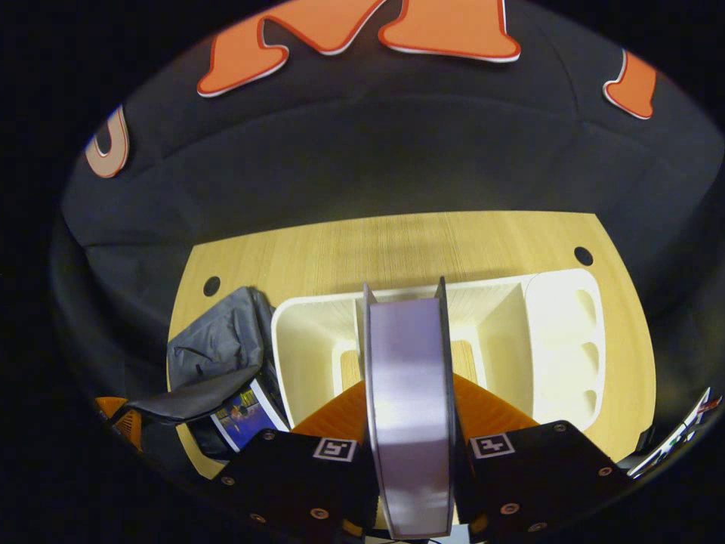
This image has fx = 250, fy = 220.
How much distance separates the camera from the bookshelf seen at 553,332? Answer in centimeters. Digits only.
18.7
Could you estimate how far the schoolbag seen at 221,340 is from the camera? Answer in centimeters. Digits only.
37.7
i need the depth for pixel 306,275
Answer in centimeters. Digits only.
46.4
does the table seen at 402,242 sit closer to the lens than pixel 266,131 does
No.
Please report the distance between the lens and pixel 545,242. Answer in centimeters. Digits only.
42.4
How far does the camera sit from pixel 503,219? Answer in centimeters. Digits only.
47.0
